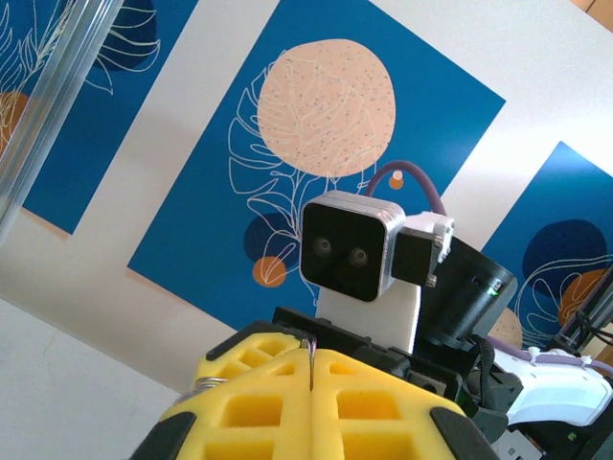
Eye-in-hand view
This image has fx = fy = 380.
<question>Can you estimate how far the spot at pixel (240, 149) is from the spot at pixel (464, 297)?
A. 51.3 cm B. 11.7 cm C. 19.2 cm D. 31.4 cm</question>
<answer>A</answer>
<question>What's the front-to-back distance from the spot at pixel (568, 425) to the spot at pixel (34, 92), relative to the camera?
A. 10.4 cm B. 19.3 cm C. 35.7 cm D. 66.2 cm</question>
<answer>B</answer>
<question>Give the range difference of the spot at pixel (240, 149) relative to the spot at pixel (464, 297).
A. 82.3 cm B. 22.6 cm C. 43.2 cm D. 11.9 cm</question>
<answer>C</answer>
<question>Which of these is closer to the viewer: the spot at pixel (580, 217) or the spot at pixel (393, 382)?
A. the spot at pixel (580, 217) B. the spot at pixel (393, 382)</question>
<answer>B</answer>
<question>Estimate the true distance between the spot at pixel (34, 92) and the spot at pixel (393, 382).
A. 438.3 cm B. 133.2 cm C. 73.4 cm D. 241.6 cm</question>
<answer>C</answer>
<question>The spot at pixel (452, 179) — depth?
A. 34.0 cm B. 67.7 cm</question>
<answer>B</answer>
